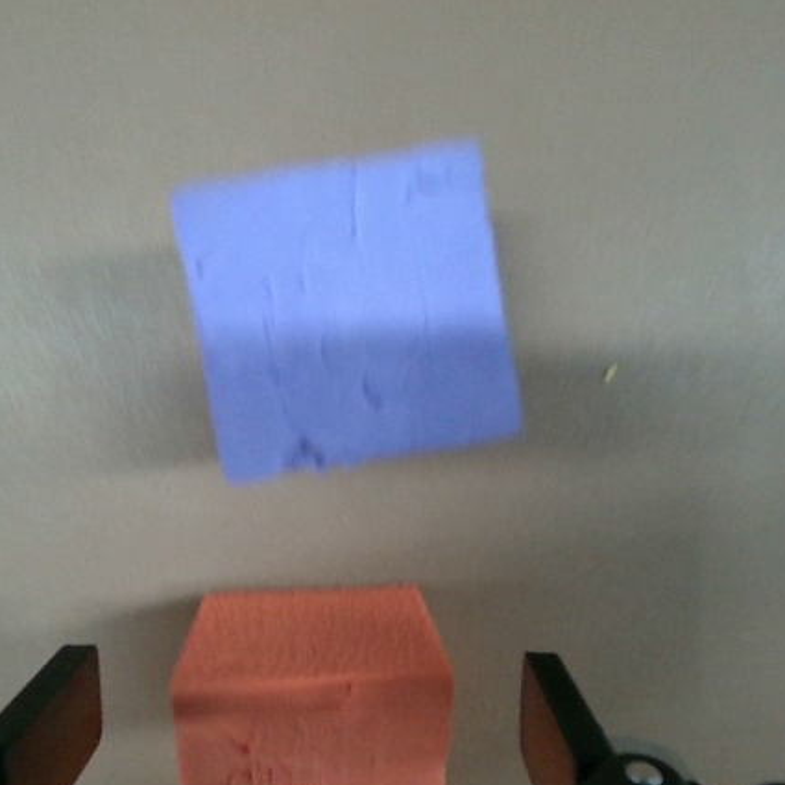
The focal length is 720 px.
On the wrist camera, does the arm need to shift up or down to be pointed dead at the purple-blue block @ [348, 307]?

up

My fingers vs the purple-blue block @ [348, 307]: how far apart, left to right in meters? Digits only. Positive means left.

-0.009

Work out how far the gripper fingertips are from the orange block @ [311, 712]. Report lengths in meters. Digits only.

0.016

